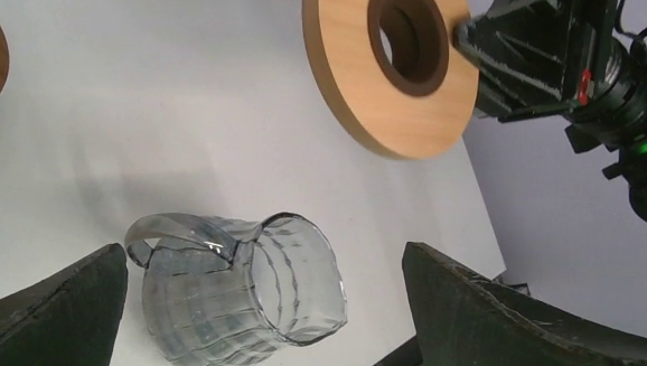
the spot at pixel (x=75, y=161) camera depth (mm):
287
farthest of the spot at pixel (x=227, y=321) and the spot at pixel (x=613, y=285):
spot at pixel (x=613, y=285)
the spot at pixel (x=273, y=289) depth (mm):
281
nearer to lens (the spot at pixel (x=506, y=50) / the spot at pixel (x=355, y=44)):
spot at pixel (x=355, y=44)
camera-to-spot at pixel (x=411, y=233) distance (mm):
590
the spot at pixel (x=227, y=321)–the spot at pixel (x=506, y=50) distance (mm):
220
